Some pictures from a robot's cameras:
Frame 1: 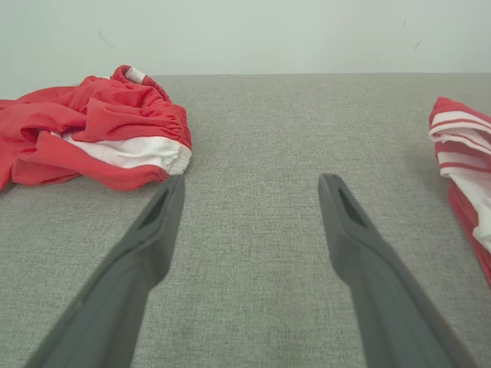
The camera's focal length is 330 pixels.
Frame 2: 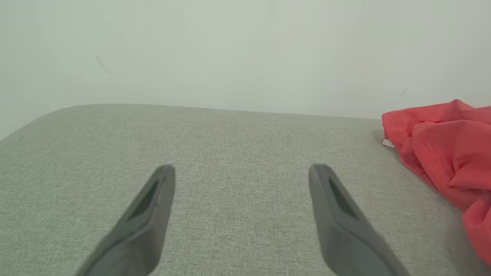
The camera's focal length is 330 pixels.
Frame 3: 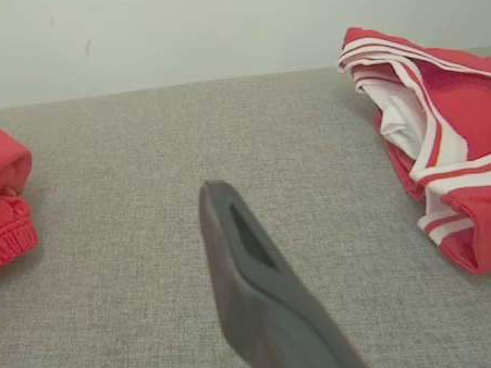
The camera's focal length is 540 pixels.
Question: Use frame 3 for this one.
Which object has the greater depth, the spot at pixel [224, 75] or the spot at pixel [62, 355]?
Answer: the spot at pixel [224, 75]

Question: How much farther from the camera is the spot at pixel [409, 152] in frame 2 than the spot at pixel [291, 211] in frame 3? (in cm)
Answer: 6.9 cm

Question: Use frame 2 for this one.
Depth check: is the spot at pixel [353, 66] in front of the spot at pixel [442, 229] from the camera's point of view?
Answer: no

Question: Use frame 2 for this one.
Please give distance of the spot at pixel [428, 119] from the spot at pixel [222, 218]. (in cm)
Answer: approx. 25.1 cm

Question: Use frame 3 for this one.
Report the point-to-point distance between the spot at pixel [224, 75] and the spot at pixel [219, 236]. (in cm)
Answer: approx. 52.9 cm

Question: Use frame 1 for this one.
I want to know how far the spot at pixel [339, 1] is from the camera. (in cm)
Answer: approx. 54.8 cm

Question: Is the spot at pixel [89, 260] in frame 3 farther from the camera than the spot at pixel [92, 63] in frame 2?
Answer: no

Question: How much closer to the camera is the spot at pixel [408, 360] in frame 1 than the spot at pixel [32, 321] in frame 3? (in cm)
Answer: 15.9 cm

